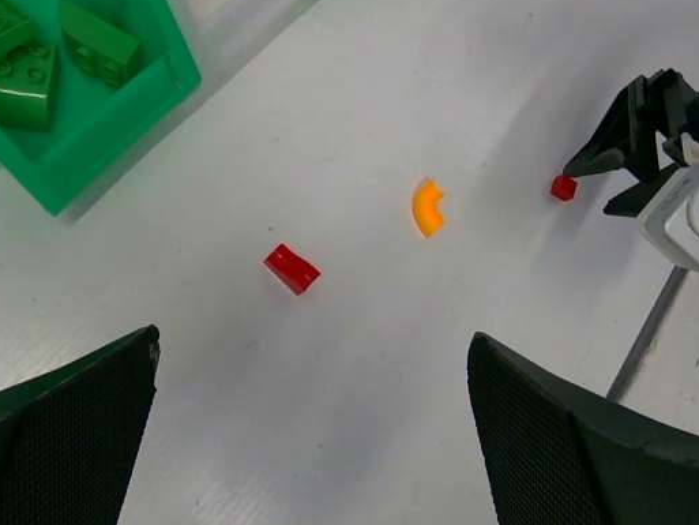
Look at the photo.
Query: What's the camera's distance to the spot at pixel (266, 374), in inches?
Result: 13.0 inches
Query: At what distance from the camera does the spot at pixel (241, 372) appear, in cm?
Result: 32.5 centimeters
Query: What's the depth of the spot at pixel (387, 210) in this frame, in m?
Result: 0.387 meters
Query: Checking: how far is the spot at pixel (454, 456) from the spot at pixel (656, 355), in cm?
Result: 20.8 centimeters
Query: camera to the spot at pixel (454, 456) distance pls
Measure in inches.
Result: 14.4 inches
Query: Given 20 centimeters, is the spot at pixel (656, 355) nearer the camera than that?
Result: no
